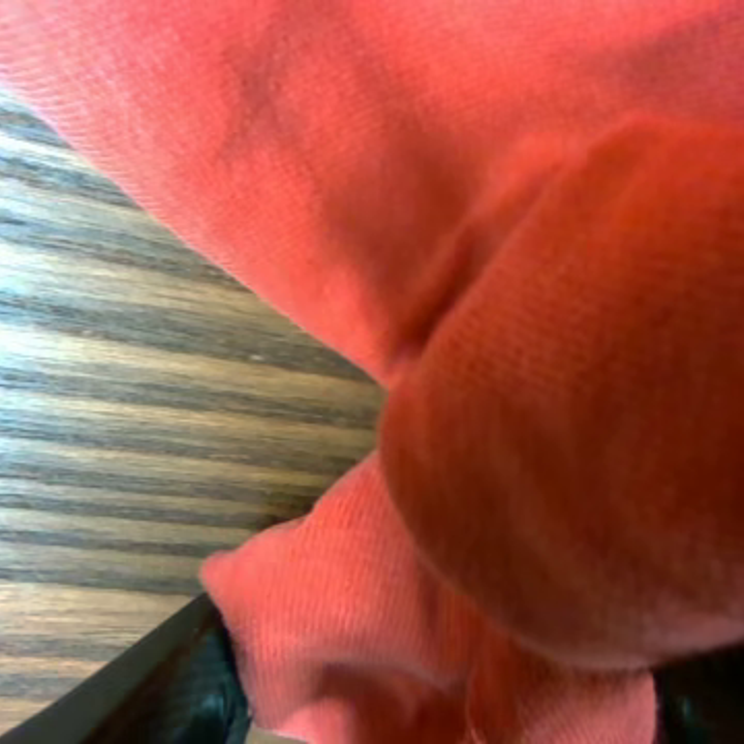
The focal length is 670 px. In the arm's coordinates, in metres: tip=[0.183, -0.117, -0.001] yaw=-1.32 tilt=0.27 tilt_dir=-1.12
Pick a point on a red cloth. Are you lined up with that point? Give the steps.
Red cloth: at (695, 236)
Spot straight below the gripper: (449, 611)
Offset right in the picture ≈ 0.014 m
Offset up in the picture ≈ 0.057 m
Picture right, in the arm's axes = (cos(yaw), sin(yaw)) = (cos(-1.32), sin(-1.32)) = (0.248, -0.969)
Picture up, in the arm's axes = (-sin(yaw), cos(yaw)) = (0.969, 0.248)
Move = offset right · picture right + offset up · picture up = 0.014 · (0.248, -0.969) + 0.057 · (0.969, 0.248) = (0.059, 0.001) m
Target = tip + move = (0.183, -0.117) + (0.059, 0.001) = (0.242, -0.116) m
Distance to move = √(0.059² + 0.001²) = 0.059 m
Lined up (within 0.02 m)? 0.059 ≥ 0.02, so no
